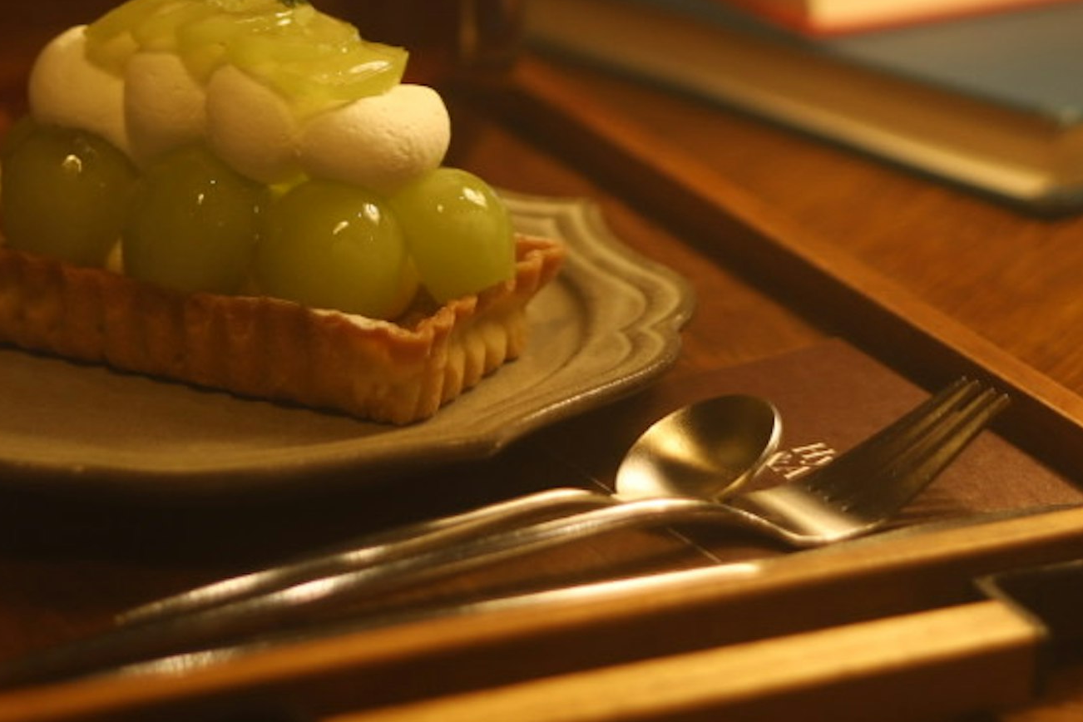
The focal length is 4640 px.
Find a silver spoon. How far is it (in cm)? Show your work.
Pixel: (644, 471)
Endpoints: (121, 624), (778, 426)
Span in the image = √((778 − 121)² + (624 − 426)²) = 686 px
Physical span ≈ 11.1 cm
Distance from the camera = focal length × physical span / span in the image = 4640 × 11.1 / 686 = 75.1 cm
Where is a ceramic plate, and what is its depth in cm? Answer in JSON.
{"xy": [142, 426], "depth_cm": 73.4}
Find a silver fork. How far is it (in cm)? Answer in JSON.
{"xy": [749, 512], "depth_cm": 72.5}
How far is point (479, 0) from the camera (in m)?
0.879
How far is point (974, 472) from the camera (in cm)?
75.1
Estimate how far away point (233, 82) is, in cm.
74.9
